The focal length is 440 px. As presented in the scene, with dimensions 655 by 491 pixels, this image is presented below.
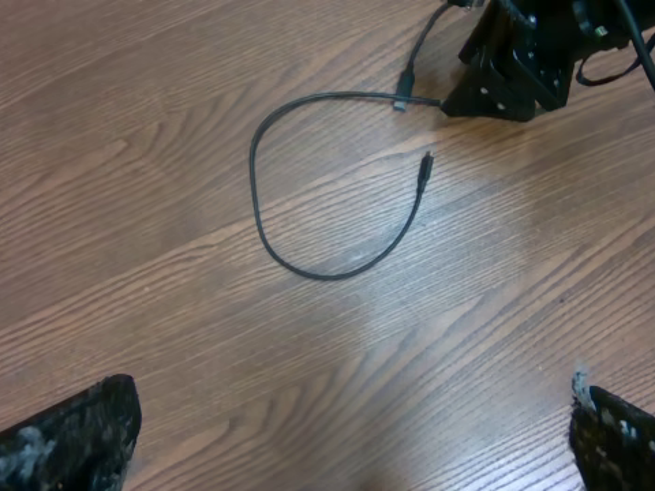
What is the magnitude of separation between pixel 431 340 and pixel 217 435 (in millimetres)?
208

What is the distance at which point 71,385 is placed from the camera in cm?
41.5

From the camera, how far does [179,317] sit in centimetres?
41.6

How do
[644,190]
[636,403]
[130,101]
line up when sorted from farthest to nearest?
1. [130,101]
2. [644,190]
3. [636,403]

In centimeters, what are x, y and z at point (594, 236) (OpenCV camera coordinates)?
(25.2, -0.8, 39.9)

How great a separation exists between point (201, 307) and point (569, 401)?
1.130 ft

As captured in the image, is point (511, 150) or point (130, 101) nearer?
point (511, 150)

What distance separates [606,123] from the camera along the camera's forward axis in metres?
0.41

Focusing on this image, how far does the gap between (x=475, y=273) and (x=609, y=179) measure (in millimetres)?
162

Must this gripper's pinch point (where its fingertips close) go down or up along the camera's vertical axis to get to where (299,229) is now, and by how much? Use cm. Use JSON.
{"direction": "up", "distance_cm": 4.9}

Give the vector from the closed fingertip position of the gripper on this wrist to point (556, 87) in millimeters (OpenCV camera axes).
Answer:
(161, -149, 215)

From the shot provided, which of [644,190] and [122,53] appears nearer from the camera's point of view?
[644,190]

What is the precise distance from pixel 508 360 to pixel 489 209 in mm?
141

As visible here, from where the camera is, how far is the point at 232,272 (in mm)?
419

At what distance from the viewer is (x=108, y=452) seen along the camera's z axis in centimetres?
8.6

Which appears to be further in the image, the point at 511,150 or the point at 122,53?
the point at 122,53

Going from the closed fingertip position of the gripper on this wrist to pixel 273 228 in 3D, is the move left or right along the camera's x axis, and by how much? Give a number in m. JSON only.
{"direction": "left", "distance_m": 0.056}

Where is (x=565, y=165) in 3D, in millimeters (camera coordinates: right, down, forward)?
(230, -77, 411)

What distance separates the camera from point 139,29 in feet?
1.52

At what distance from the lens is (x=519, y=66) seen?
0.979 ft

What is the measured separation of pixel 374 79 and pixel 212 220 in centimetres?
20.9

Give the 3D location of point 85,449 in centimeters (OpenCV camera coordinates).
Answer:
(-4.2, 3.5, 8.0)

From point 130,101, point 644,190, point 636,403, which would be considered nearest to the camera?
point 636,403

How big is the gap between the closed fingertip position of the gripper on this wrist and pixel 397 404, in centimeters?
32.0

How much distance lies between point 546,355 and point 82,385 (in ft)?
1.38

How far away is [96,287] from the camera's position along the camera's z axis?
42.6cm

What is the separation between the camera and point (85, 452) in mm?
80
